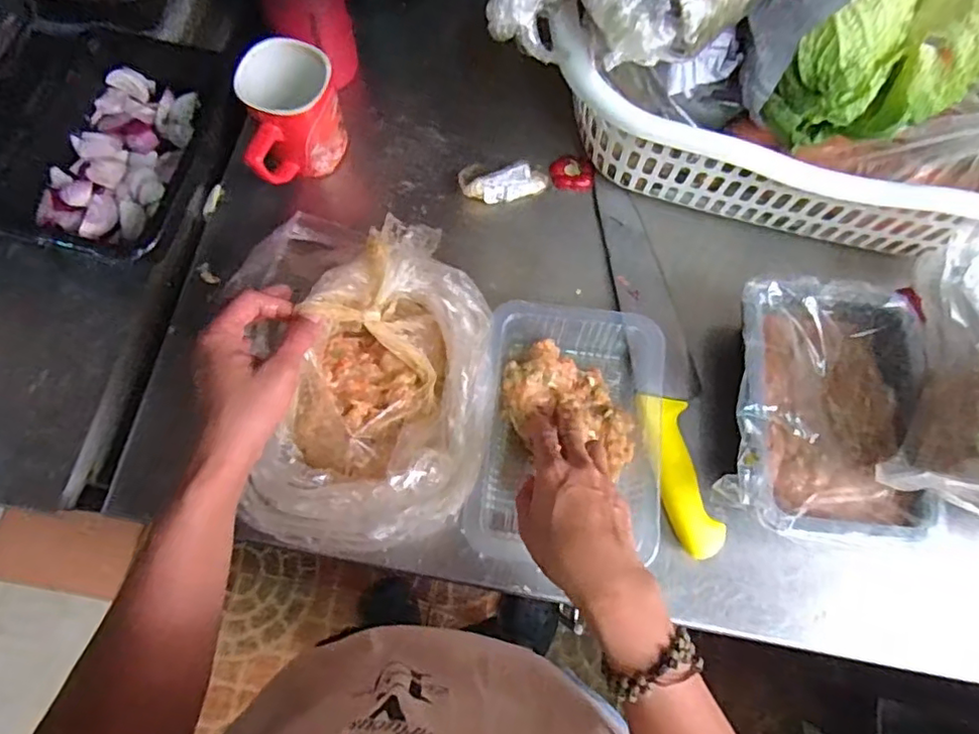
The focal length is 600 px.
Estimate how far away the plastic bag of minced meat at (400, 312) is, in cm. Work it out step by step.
Edges: (387, 213), (387, 547)
Actual size ≈ 24.3 cm
Size in the image = 547 - 213 = 334 px
Depth = focal length × actual size / size in the image = 600 × 24.3 / 334 = 43.7 cm
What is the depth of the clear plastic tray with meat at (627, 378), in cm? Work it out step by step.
Edges: (528, 302), (528, 563)
Actual size ≈ 20.7 cm
Size in the image = 563 - 302 = 261 px
Depth = focal length × actual size / size in the image = 600 × 20.7 / 261 = 47.6 cm
